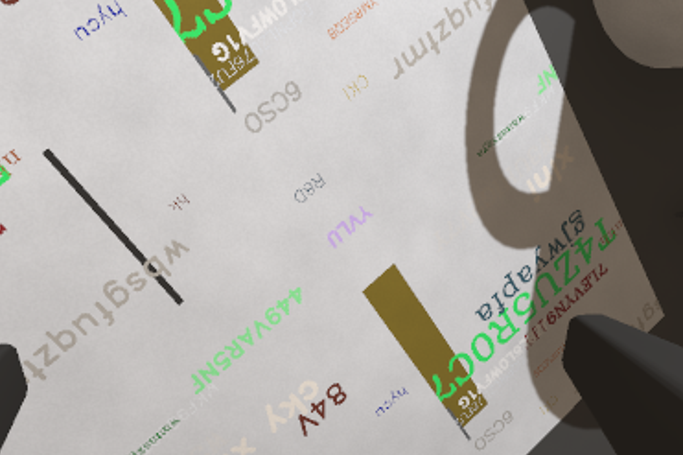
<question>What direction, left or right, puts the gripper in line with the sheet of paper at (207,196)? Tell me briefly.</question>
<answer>Left, as far as I can tell.</answer>
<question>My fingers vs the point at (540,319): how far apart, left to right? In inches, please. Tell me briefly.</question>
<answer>3.8 in right or so.</answer>
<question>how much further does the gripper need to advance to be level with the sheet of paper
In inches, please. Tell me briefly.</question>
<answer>About 2.4 in.</answer>
